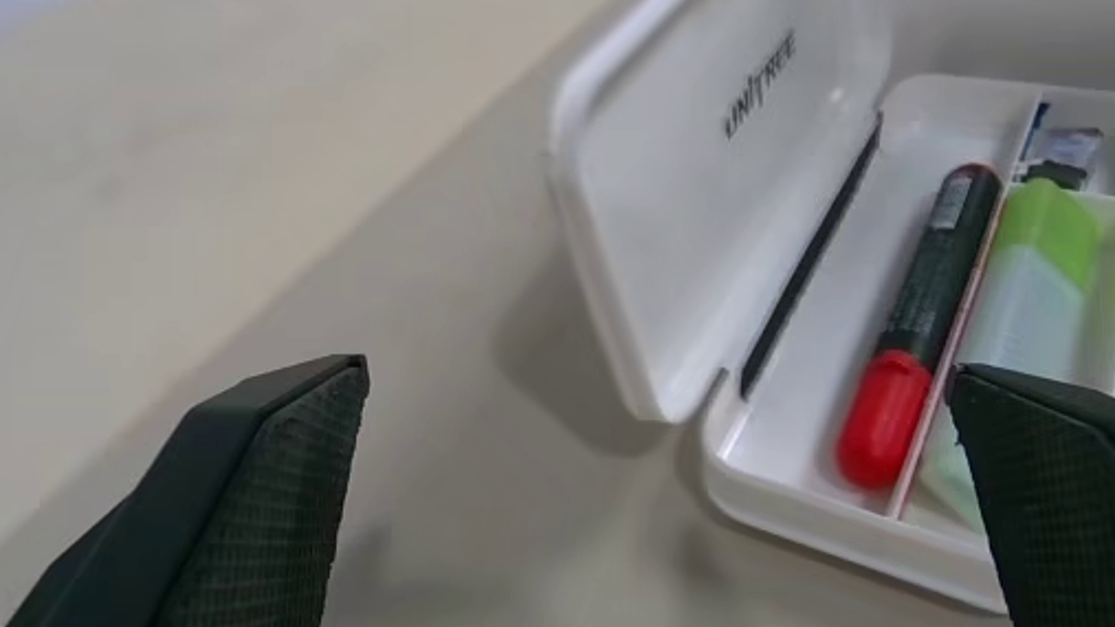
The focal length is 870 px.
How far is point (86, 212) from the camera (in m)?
0.353
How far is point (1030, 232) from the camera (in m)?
0.230
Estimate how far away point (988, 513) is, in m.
0.095
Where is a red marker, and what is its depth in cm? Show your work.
Location: (874, 443)
Endpoints: (891, 313), (946, 335)
Size in the image = sqrt((946 - 891)**2 + (335 - 313)**2) = 59 px
Physical size ~ 1.4 cm
Depth = focal length * physical size / size in the image = 870 * 1.4 / 59 = 20.6 cm
